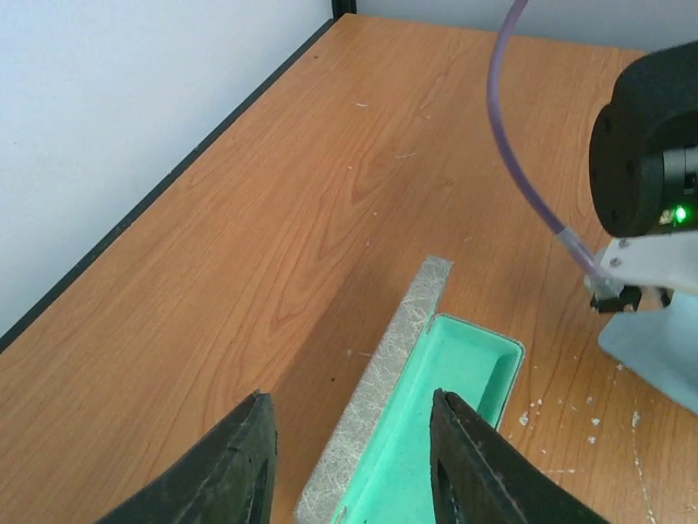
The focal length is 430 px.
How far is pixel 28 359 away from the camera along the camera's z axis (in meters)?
0.336

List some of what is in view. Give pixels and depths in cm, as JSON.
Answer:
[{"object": "case", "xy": [442, 409], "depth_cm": 8.4}]

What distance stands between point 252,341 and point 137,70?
0.293 meters

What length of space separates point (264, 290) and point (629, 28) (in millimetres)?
559

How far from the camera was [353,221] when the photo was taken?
0.391 meters

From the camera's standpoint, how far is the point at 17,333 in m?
0.371

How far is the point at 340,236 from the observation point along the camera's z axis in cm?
38.1

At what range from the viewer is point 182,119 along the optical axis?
480 millimetres

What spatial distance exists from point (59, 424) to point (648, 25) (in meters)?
0.740

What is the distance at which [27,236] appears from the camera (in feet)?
1.206

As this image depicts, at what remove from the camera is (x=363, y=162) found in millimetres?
438

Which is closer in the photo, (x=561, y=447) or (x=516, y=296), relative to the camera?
(x=561, y=447)

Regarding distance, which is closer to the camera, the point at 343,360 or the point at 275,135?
the point at 343,360

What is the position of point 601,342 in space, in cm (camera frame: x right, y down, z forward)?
(18.1, 5.6, 29.9)

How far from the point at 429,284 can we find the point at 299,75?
16.16 inches

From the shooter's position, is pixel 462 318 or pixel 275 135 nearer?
pixel 462 318

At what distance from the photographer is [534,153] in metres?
0.421

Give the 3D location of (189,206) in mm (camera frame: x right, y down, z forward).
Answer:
(-155, -56, 423)
